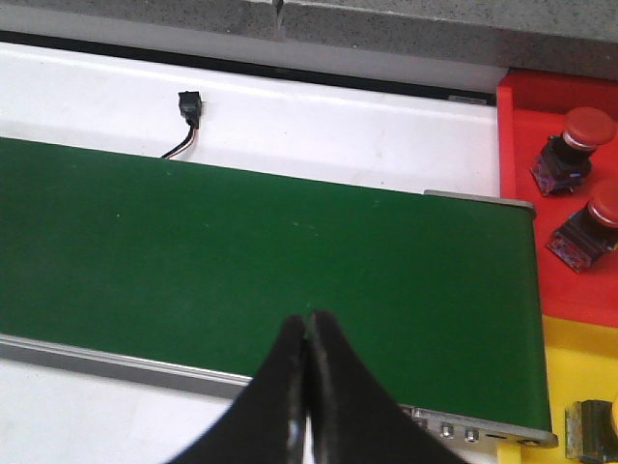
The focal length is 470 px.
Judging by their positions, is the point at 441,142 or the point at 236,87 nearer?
the point at 441,142

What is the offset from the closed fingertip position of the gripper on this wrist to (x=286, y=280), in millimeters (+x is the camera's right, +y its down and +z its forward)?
(-16, 7, 193)

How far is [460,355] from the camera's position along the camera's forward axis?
0.284 meters

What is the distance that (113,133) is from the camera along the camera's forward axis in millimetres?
469

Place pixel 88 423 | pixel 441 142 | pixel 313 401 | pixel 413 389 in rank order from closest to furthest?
pixel 313 401, pixel 413 389, pixel 88 423, pixel 441 142

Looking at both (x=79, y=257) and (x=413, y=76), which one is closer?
(x=79, y=257)

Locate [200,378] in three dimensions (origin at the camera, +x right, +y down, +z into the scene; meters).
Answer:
(-0.063, 0.093, 0.284)

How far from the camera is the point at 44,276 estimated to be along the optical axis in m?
0.312

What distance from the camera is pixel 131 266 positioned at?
316mm

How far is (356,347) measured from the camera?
11.29 inches

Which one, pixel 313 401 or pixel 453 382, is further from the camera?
pixel 453 382

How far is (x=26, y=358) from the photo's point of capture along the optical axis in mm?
336

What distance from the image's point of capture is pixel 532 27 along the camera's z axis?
40.1cm

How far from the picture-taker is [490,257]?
316 mm

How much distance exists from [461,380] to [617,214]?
0.162 meters

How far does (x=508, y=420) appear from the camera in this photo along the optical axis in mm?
264

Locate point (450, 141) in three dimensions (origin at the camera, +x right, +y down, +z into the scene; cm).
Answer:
(13.9, -7.6, 45.8)

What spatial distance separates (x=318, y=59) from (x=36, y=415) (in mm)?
390

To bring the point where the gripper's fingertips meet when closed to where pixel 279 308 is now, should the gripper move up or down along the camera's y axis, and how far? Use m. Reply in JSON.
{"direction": "down", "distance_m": 0.023}

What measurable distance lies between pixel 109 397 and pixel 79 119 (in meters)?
0.281

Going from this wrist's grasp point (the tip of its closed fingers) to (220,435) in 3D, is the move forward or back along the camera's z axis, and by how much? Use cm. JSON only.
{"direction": "back", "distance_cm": 5.0}

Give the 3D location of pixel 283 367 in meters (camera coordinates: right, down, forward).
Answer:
(-0.004, 0.026, 0.086)

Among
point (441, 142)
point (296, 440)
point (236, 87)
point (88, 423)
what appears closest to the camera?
point (296, 440)

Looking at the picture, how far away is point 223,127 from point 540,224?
303mm

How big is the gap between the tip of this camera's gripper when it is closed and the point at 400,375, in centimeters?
17.9

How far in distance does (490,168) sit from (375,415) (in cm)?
40.9

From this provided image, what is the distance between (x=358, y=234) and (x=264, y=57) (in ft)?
0.851
